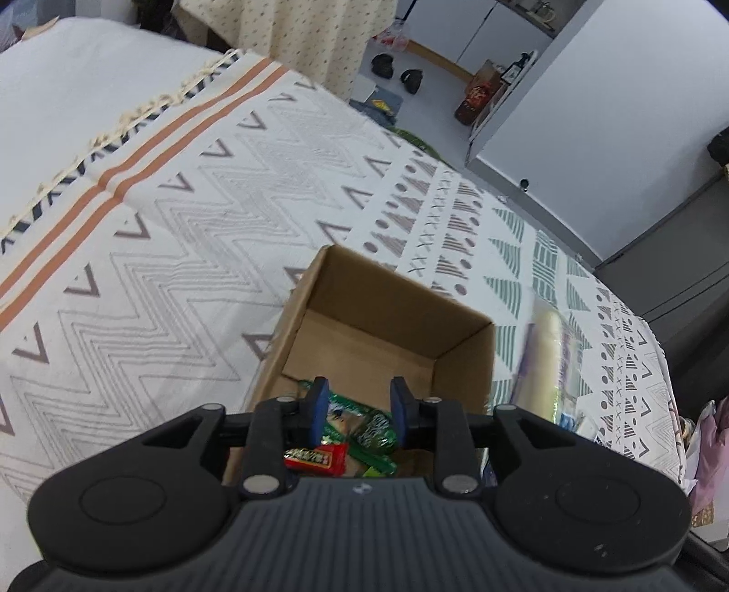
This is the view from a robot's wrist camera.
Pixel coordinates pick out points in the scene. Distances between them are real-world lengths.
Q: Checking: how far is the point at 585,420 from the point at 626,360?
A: 228 millimeters
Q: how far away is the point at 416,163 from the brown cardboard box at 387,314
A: 326 millimeters
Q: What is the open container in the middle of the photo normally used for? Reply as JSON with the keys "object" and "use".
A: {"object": "cardboard box", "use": "holding, storing or shipping things"}
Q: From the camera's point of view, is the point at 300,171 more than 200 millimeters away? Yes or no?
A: yes
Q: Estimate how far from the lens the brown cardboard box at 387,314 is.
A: 295 millimeters
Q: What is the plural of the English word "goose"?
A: Geese
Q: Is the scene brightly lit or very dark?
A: Brightly lit
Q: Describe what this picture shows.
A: A black gripper is over an open cardboard box with red and green items inside, on a table covered with a white patterned cloth.
